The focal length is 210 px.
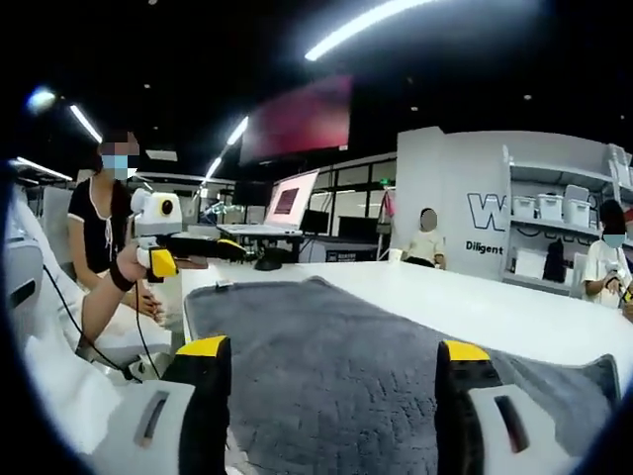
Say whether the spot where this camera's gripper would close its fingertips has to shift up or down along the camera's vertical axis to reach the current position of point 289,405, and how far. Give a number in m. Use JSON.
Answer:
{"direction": "down", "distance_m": 0.077}

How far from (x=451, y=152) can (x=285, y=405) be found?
10.503 feet

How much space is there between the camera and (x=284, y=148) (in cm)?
75.3

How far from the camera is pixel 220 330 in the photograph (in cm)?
23.3

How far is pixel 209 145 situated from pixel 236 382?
5099 millimetres

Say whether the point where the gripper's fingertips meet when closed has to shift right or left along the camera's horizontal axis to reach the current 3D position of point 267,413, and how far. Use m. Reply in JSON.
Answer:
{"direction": "left", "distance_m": 0.060}

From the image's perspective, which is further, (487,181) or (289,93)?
(487,181)

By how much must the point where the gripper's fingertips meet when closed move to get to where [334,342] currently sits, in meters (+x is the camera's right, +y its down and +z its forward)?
(-0.003, 0.070, 0.128)

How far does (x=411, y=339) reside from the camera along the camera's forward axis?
0.267 m

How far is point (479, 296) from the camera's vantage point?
1.745 ft

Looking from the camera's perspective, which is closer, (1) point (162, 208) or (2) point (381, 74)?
(1) point (162, 208)

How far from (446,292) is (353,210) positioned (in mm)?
4040

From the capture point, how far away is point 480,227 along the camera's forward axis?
214.1 cm

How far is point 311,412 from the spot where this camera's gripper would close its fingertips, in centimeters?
8.3

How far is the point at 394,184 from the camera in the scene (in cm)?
372.8

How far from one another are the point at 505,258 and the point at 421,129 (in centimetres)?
216.0

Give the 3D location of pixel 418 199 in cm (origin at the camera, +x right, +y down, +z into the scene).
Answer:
(123.9, -65.7, 262.9)

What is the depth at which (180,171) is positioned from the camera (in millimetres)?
4930

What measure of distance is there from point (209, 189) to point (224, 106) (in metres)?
3.917

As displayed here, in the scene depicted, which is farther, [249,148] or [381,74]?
[381,74]

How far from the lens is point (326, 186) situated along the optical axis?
16.702 feet

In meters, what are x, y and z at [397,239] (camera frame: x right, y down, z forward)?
(0.979, -0.105, 2.876)

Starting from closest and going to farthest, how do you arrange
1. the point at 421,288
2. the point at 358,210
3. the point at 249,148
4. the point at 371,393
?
1. the point at 371,393
2. the point at 421,288
3. the point at 249,148
4. the point at 358,210

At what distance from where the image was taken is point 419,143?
256.7cm

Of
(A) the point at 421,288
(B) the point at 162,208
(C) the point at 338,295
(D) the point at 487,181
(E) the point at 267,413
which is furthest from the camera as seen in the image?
(D) the point at 487,181

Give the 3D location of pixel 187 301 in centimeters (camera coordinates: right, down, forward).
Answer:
(-24.4, 9.3, 29.3)

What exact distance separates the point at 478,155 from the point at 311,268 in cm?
279.5
